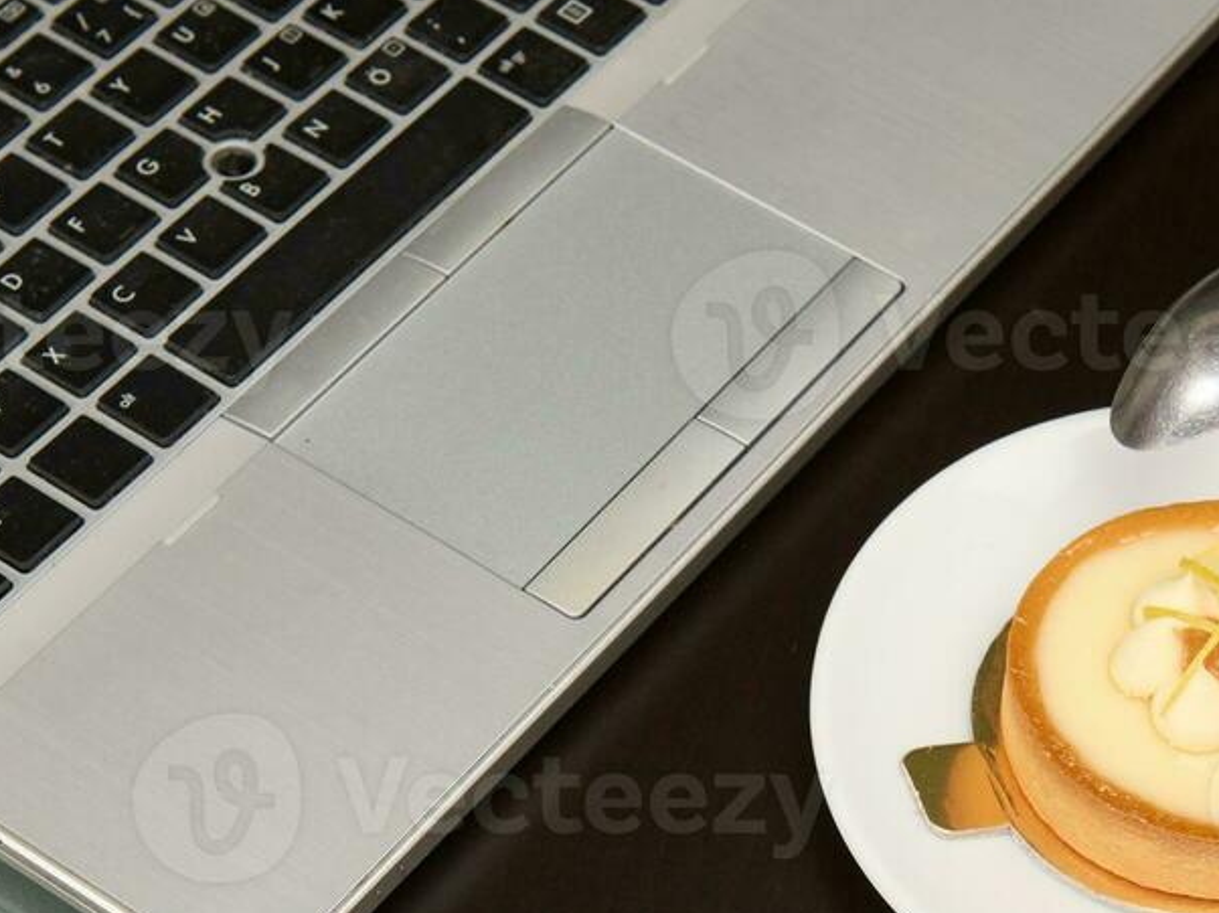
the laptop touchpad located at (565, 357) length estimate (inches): 4
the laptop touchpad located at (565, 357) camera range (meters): 0.69
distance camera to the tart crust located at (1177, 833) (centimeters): 62
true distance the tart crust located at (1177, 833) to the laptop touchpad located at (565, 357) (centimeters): 16
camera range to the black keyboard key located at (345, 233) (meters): 0.70
